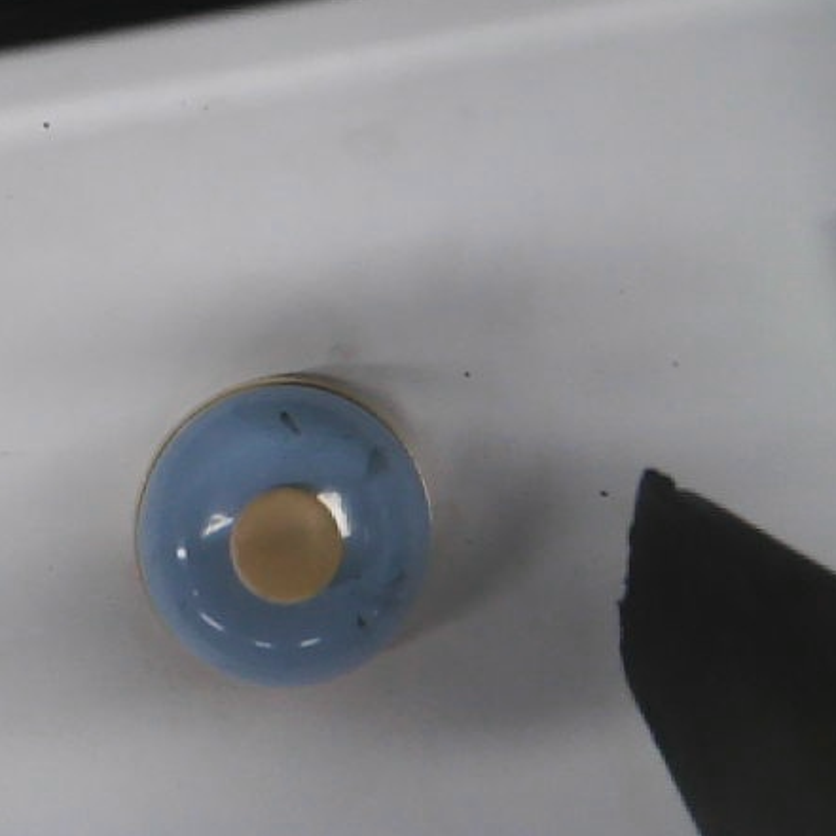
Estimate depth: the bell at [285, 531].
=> Somewhere near 17.5 cm.
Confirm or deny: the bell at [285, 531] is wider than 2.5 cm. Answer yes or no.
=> Yes.
